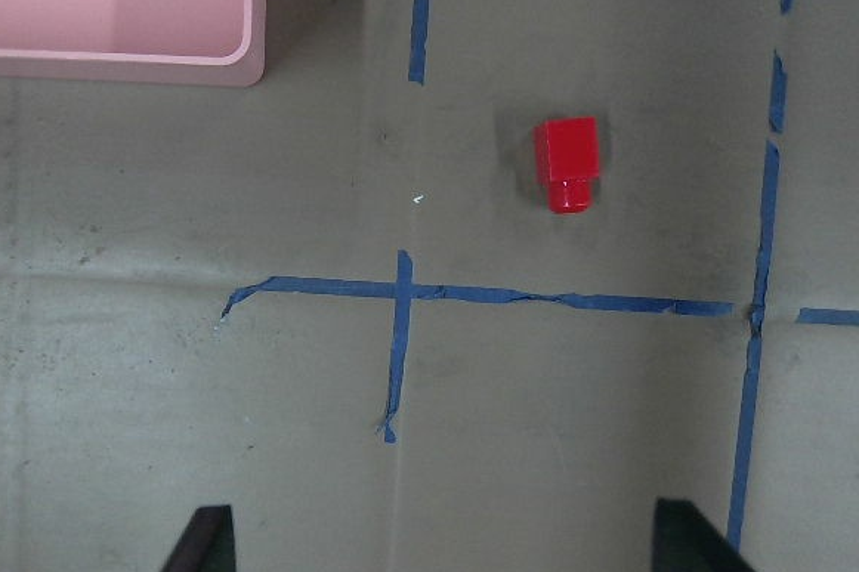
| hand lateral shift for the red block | right by 9.4 cm |
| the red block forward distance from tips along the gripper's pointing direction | 26.9 cm |
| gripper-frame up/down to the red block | up by 10.5 cm |
